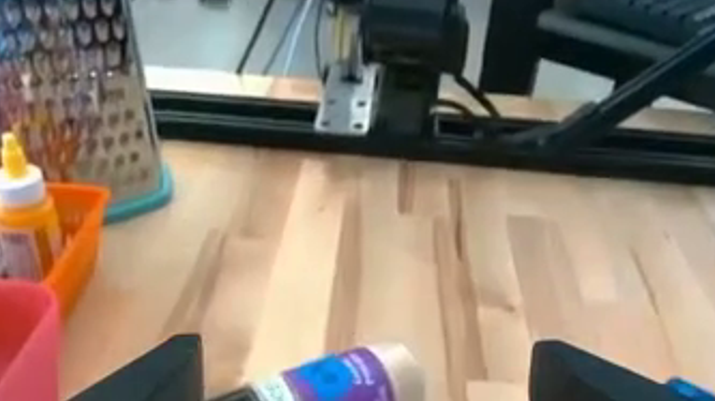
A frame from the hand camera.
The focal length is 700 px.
### Splitting the photo down the middle, which half would be safe to throw away if the teal-handled grater is needed, left or right?
right

### Picture a shutter sliding up over the image from the bottom. Which gets covered first: the yellow bottle located at column 26, row 213 or the teal-handled grater?
the yellow bottle

